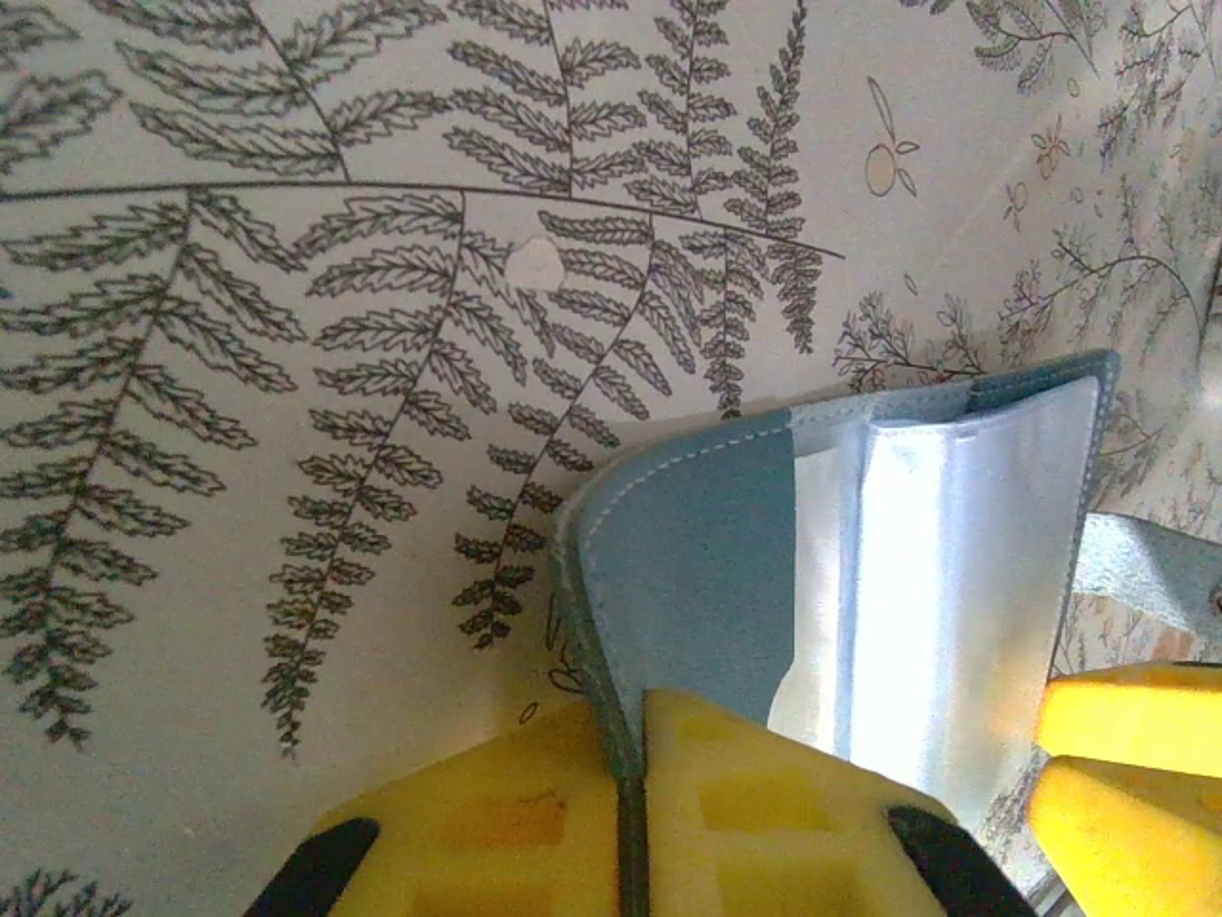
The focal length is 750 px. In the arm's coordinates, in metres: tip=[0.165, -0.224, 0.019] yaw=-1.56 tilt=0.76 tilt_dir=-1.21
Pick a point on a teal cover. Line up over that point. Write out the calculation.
Teal cover: pixel (699, 556)
Spot straight below the gripper: (598, 711)
Error right in the image ≈ 0.012 m
Error up in the image ≈ 0.021 m
Image right, in the arm's axes = (cos(yaw), sin(yaw)) = (cos(-1.56), sin(-1.56)) = (0.011, -1.000)
Image up, in the arm's axes = (-sin(yaw), cos(yaw)) = (1.000, 0.011)
Move = error right × image right + error up × image up = 0.012 × (0.011, -1.000) + 0.021 × (1.000, 0.011) = (0.021, -0.012) m
Goal = tip + move = (0.165, -0.224) + (0.021, -0.012) = (0.186, -0.236) m
Length of the move = √(0.021² + (-0.012)²) = 0.024 m
Already lined up (within 0.02 m)? 0.024 ≥ 0.02, so no
